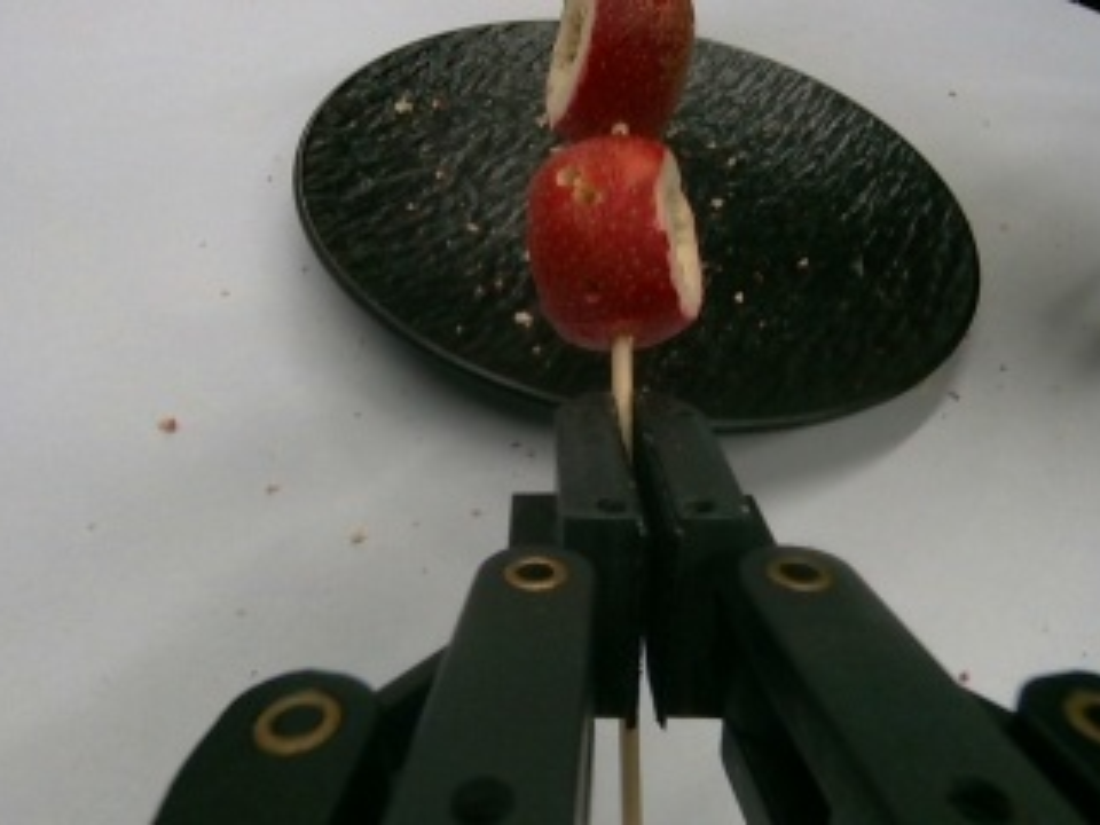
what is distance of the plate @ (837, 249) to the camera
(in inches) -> Depth: 9.3 in.
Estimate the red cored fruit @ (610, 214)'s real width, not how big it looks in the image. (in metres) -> Best guess: 0.020 m.
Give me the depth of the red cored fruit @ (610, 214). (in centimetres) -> About 8.5 cm.
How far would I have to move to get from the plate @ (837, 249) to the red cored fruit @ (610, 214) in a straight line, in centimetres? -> It's about 17.5 cm.
